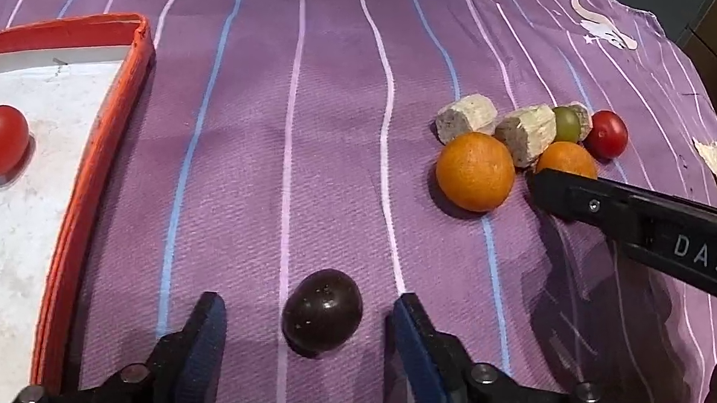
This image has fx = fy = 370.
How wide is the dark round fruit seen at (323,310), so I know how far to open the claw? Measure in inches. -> Best guess: 1.1 inches.
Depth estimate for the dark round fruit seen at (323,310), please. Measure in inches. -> 4.3 inches or so.
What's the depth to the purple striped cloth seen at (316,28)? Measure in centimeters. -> It's roughly 20.3 centimeters from the lens.
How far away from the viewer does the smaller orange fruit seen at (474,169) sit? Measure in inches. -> I'd estimate 5.3 inches.
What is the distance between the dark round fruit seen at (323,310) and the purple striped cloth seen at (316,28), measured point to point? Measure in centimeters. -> Somewhere around 16.6 centimeters.
